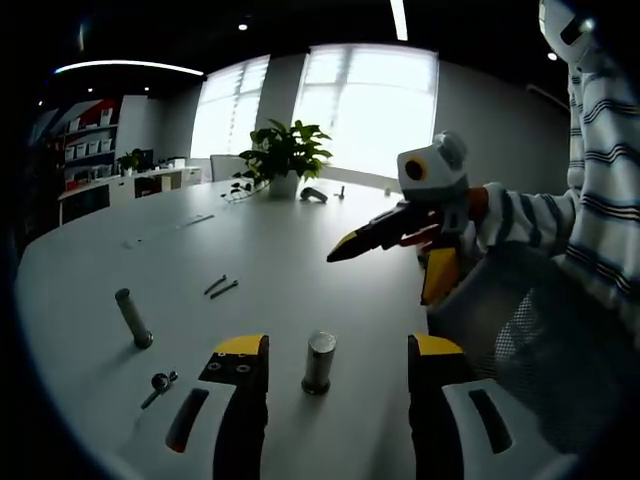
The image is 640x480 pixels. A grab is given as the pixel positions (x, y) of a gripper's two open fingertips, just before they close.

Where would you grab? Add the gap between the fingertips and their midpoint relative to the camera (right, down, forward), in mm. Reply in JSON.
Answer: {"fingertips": [[292, 359], [343, 369]], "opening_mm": 41, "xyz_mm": [-13, 96, 149]}

